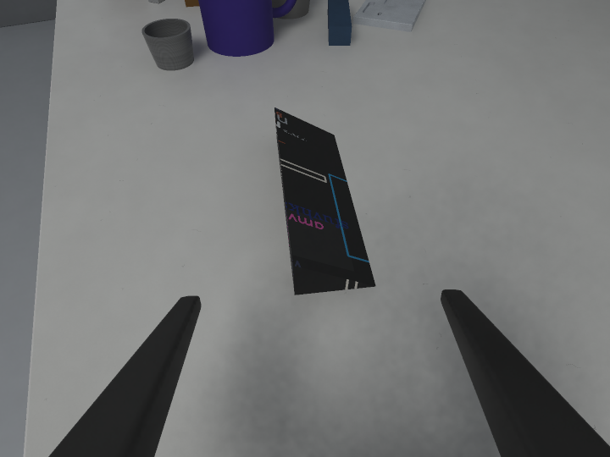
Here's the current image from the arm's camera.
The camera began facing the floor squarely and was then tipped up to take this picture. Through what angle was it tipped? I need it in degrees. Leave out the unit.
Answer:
40
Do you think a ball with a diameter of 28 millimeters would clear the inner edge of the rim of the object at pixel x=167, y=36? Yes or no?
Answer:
Yes
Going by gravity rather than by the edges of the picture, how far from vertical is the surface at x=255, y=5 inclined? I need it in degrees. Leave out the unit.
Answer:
0
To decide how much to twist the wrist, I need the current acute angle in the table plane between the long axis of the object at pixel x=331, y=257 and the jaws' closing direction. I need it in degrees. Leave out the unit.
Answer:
83
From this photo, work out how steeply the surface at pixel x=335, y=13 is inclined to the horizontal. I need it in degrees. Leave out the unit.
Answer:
0
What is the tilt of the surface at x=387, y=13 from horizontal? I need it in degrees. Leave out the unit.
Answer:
0
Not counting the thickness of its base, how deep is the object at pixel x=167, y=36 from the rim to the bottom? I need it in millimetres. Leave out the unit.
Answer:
31
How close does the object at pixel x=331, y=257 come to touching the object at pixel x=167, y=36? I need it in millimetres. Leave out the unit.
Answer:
154
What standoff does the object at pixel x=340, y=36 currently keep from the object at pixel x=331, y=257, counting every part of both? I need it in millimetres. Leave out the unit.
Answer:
164
